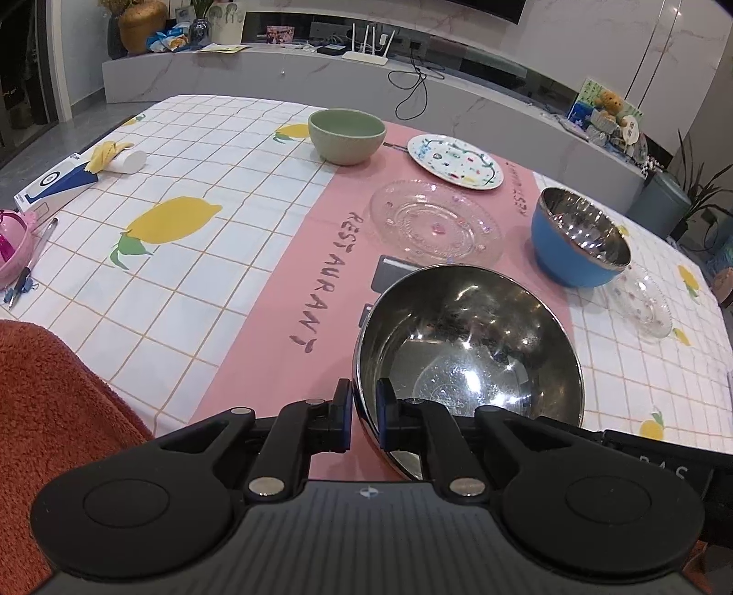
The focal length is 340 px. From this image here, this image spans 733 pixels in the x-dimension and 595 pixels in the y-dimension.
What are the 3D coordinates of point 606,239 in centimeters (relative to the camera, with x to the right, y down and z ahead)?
(27.0, -7.5, 31.2)

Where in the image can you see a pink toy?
(12, 250)

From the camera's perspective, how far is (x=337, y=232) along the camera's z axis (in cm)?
30.9

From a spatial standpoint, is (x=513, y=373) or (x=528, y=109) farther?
(x=528, y=109)

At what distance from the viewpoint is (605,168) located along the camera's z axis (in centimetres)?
119.3

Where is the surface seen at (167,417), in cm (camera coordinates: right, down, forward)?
(-12.5, 7.0, 17.9)

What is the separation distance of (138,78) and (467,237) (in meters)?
2.00

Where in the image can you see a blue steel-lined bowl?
(580,238)

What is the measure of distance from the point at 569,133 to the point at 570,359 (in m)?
1.49

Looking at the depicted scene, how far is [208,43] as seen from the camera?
118.6 cm

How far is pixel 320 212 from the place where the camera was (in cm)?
32.1

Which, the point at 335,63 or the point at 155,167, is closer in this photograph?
the point at 155,167

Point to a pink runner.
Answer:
[293,256]

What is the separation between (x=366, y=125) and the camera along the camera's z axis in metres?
0.39

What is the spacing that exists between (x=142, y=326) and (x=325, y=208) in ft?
0.66

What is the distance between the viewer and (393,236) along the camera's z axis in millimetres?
314

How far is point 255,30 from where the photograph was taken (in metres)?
1.25

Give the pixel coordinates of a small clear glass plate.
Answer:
[644, 305]

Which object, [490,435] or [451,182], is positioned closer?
[490,435]

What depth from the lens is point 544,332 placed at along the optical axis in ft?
0.59

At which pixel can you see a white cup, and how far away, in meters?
(131, 160), 0.308 meters

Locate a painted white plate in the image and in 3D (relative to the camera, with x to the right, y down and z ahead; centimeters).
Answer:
[456,160], at (12.5, -20.5, 44.0)

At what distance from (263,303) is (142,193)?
0.21m
